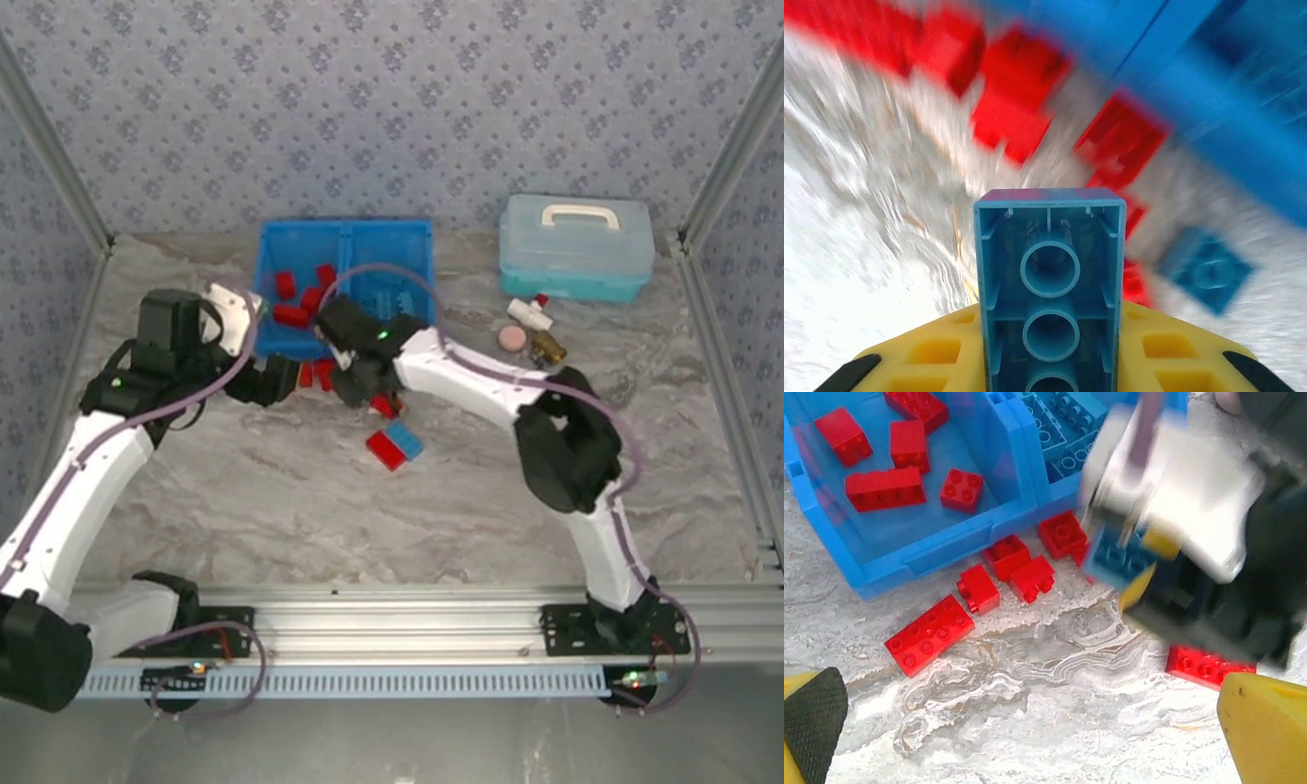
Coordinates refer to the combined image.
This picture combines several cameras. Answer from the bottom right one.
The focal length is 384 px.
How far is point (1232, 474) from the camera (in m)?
0.17
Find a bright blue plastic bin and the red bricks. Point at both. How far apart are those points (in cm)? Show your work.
Bright blue plastic bin: at (934, 555), depth ≈ 29.4 cm
Red bricks: at (928, 635), depth ≈ 29.6 cm
Difference across the image ≈ 6.2 cm
Depth difference = 29.6 - 29.4 = 0.2 cm
Distance = sqrt(difference across the image^2 + depth difference^2) = sqrt(6.2^2 + 0.2^2) = 6.2 cm
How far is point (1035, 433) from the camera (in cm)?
27.2
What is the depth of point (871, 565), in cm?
27.6
